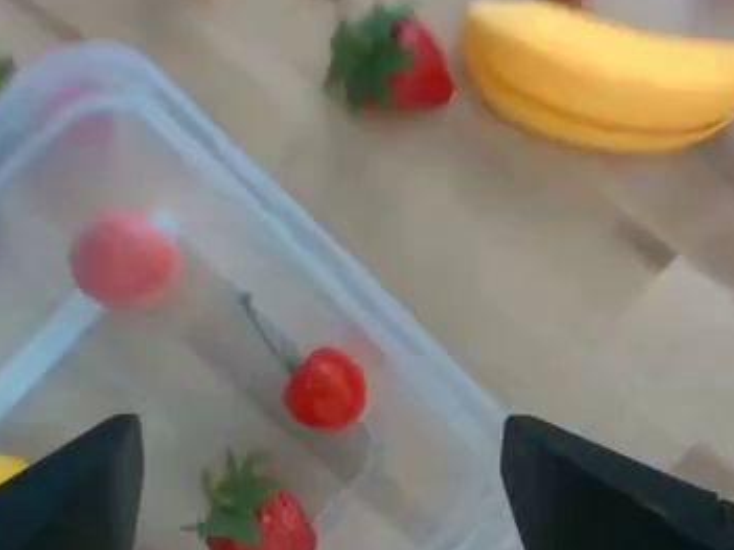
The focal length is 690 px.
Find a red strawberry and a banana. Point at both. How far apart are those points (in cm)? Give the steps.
Red strawberry: at (390, 65), depth ≈ 20.8 cm
Banana: at (607, 86), depth ≈ 20.3 cm
Offset across the image ≈ 6.5 cm
Depth offset = 20.8 - 20.3 = 0.5 cm
Straight-line distance = √(offset across the image² + depth offset²) = √(6.5² + 0.5²) = 6.5 cm
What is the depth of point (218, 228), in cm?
23.7
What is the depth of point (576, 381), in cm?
22.7
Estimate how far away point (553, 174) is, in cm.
23.1
